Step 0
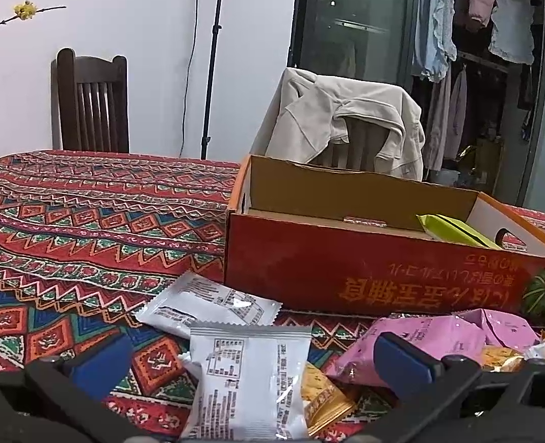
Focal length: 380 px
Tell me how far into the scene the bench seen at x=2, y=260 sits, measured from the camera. about 274 millimeters
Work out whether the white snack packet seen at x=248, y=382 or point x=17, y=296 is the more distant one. point x=17, y=296
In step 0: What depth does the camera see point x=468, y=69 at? about 3007 millimeters
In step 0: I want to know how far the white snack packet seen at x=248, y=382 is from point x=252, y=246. about 114 millimeters
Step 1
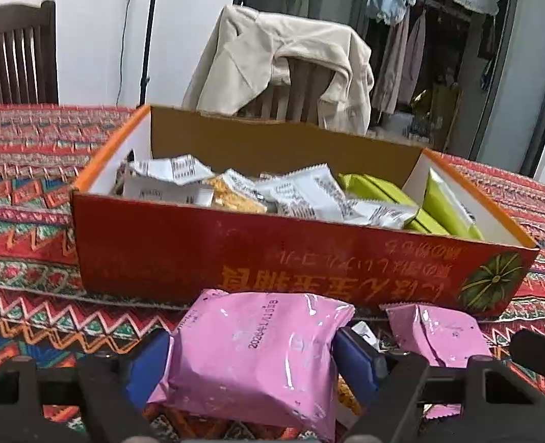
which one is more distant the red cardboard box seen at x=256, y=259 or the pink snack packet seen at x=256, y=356 the red cardboard box
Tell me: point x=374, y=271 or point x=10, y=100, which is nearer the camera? point x=374, y=271
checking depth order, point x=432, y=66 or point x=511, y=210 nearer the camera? point x=511, y=210
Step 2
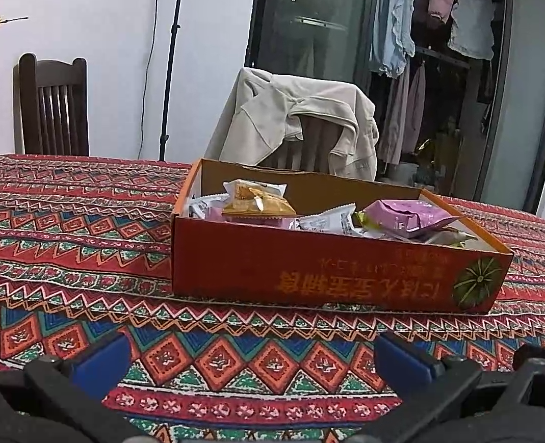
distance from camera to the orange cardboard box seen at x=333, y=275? about 312 millimeters
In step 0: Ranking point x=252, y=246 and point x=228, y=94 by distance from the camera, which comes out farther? point x=228, y=94
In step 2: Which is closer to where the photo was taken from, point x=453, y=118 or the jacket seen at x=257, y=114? the jacket seen at x=257, y=114
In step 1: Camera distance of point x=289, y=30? about 1082 millimeters
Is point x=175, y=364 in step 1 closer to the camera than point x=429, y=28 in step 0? yes
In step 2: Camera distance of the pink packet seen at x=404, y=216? about 352 millimeters
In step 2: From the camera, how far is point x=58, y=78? about 899 millimeters
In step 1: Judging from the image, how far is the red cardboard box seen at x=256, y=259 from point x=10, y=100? about 881 millimeters
